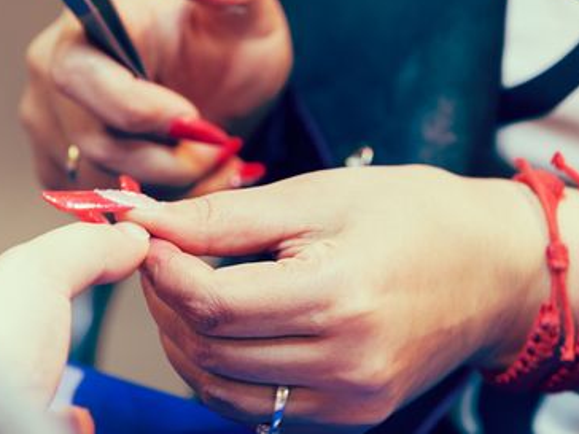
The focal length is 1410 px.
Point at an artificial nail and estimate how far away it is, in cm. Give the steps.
Location: (198, 131)
Endpoints: (169, 126), (228, 137)
Size in the image = √((228 - 169)² + (137 - 126)²) = 60 px
Actual size ≈ 2.0 cm
Depth = focal length · actual size / size in the image = 1410 · 2.0 / 60 = 47.0 cm
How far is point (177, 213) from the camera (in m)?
0.372
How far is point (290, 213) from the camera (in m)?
0.378
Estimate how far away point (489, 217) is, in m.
0.401
